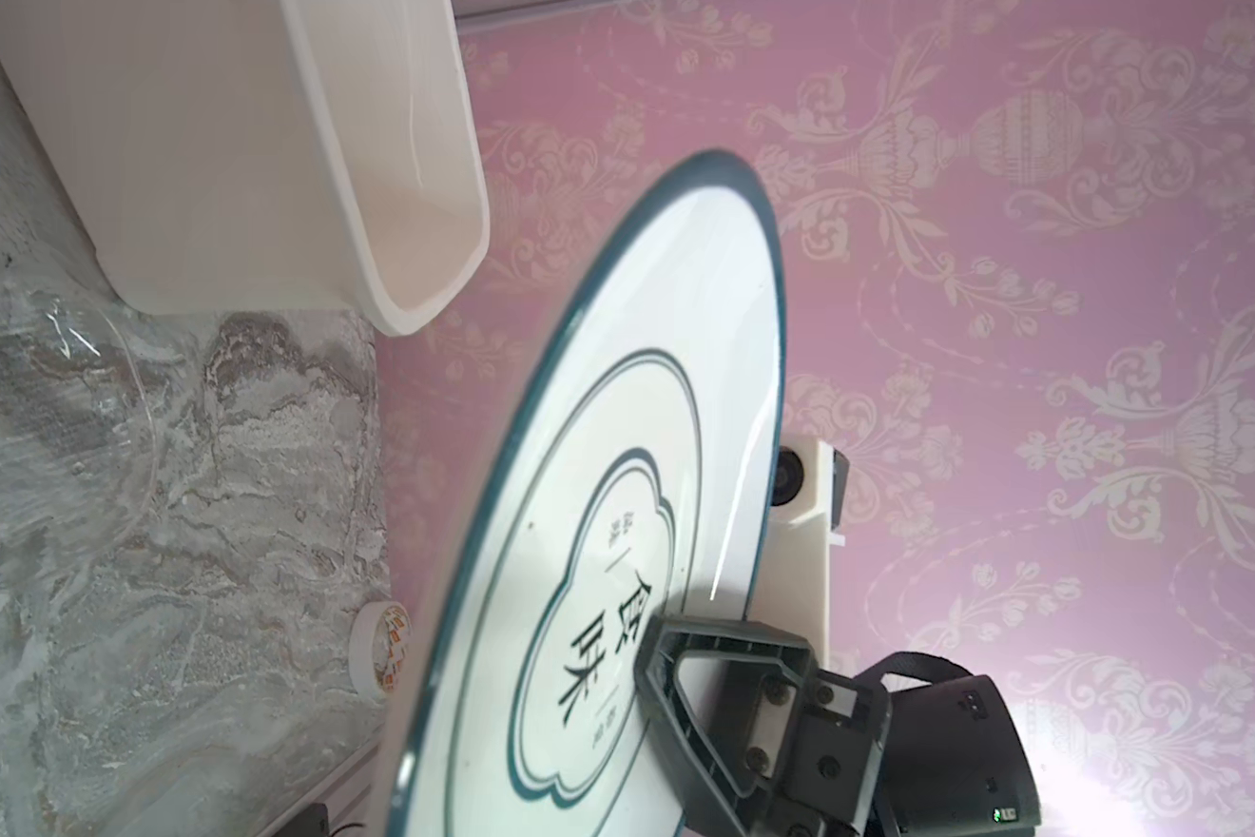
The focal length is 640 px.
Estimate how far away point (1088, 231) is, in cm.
61.5
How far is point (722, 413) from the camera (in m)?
0.16
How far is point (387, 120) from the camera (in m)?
0.49
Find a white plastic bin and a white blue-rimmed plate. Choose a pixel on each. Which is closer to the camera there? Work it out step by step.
White plastic bin: at (243, 91), depth: about 30.1 cm
White blue-rimmed plate: at (522, 820), depth: about 10.6 cm
Depths: 10.6 < 30.1
Answer: white blue-rimmed plate
